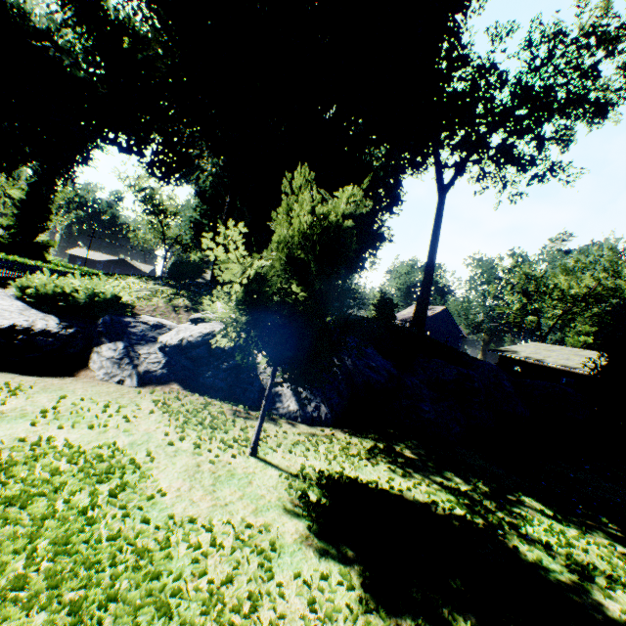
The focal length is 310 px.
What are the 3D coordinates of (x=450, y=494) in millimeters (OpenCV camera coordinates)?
(2617, 3455, 5961)

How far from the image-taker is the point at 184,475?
14.8 feet

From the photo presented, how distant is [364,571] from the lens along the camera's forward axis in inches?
139

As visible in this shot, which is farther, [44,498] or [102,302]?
[102,302]

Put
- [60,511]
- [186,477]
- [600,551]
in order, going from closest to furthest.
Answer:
1. [60,511]
2. [186,477]
3. [600,551]

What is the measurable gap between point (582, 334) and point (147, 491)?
83.3 meters

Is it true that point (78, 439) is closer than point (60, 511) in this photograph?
No

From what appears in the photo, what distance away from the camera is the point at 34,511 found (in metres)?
3.23

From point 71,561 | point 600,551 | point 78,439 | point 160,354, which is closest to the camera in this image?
point 71,561

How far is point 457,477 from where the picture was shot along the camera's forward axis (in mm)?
6820

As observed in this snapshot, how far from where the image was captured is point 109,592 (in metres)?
2.58

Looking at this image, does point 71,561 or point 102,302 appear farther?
point 102,302

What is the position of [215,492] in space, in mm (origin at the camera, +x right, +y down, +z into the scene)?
(-1341, 2473, 4312)

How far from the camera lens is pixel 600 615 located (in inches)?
148

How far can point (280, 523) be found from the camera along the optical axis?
13.1 ft

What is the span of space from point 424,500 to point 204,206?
1632 inches

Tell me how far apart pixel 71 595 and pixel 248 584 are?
1.47 m

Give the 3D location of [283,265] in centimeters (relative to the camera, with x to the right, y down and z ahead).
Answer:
(-47, -74, 488)

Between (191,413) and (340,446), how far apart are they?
3.34m

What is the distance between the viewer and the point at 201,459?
5070mm

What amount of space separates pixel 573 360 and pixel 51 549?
3697 centimetres

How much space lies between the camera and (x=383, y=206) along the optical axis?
3653 centimetres

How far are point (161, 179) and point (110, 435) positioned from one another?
23.9 m
